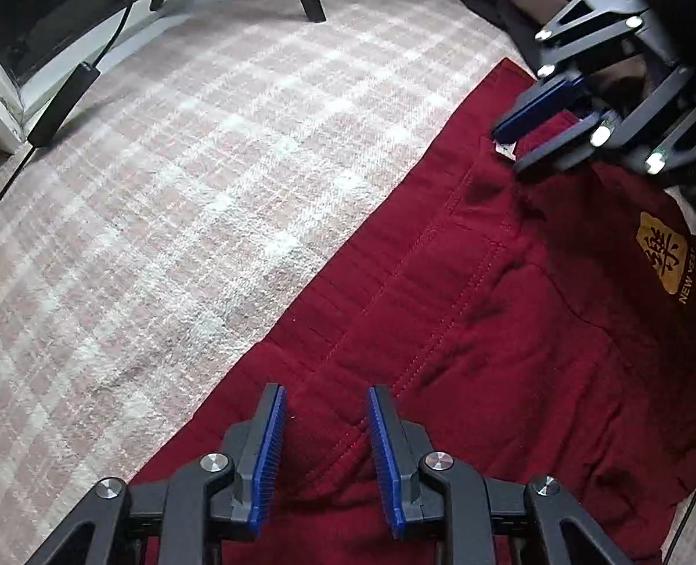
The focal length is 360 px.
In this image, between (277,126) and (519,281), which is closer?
(519,281)

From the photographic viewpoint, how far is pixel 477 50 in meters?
0.245

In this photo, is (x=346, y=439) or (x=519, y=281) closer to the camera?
(x=346, y=439)

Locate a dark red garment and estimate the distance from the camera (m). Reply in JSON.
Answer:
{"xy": [479, 347], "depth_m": 0.143}

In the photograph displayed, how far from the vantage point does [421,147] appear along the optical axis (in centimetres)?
19.2

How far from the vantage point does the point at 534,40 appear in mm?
236

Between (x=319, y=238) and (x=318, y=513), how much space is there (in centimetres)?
11.9

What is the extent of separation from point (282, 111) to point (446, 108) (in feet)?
0.343

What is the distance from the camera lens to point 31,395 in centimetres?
12.4

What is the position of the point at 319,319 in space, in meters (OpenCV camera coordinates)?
(-0.011, 0.015, 0.144)

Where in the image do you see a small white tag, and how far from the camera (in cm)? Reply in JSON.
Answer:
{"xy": [505, 151], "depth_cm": 18.5}

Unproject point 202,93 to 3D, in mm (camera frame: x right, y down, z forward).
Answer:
(-95, -128, 201)

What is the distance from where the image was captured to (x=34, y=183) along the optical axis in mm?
170

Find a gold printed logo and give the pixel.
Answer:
[664,254]

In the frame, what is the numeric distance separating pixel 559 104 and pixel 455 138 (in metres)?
0.068

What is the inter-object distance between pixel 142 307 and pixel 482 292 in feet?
0.511

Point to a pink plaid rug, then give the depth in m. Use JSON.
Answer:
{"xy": [194, 185], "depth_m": 0.173}

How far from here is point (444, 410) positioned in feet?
0.429

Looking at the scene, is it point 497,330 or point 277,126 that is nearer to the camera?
point 497,330

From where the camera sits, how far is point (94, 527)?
49mm

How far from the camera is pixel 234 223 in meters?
0.166
